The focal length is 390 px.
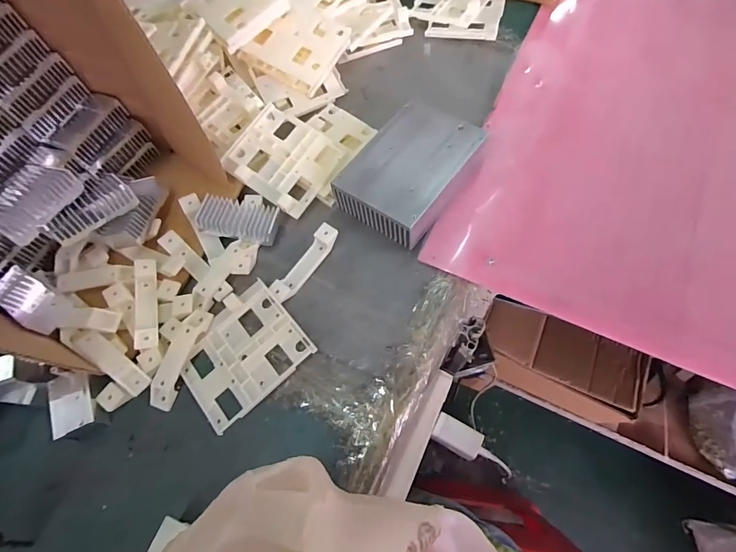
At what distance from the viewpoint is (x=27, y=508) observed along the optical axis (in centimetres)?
38.2

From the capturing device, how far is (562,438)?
1.05 m

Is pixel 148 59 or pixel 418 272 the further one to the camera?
pixel 418 272

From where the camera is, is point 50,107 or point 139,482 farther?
point 50,107

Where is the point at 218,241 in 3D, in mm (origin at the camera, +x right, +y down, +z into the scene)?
(-188, -44, 487)

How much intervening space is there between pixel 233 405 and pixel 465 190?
0.37 m

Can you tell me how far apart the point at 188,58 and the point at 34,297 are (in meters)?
0.37

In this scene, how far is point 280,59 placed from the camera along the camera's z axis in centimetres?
55.3

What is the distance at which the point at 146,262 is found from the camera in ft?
1.51

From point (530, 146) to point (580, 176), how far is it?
0.242 ft

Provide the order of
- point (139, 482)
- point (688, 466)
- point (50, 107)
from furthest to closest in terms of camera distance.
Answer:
1. point (688, 466)
2. point (50, 107)
3. point (139, 482)

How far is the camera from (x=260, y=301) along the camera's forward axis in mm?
440

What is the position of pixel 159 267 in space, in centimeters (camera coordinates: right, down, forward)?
(-24.7, -1.0, 45.8)

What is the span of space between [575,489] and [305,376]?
3.198 ft

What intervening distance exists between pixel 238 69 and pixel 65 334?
430 millimetres

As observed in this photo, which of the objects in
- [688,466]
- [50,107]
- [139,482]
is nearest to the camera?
[139,482]

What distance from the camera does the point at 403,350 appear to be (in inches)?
16.47

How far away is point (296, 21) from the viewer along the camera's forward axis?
574 millimetres

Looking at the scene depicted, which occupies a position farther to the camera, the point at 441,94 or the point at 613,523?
the point at 613,523

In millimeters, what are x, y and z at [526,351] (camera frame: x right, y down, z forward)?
(276, 132, 671)

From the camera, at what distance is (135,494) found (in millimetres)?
394

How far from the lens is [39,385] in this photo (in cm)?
41.2

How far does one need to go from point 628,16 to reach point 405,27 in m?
0.36
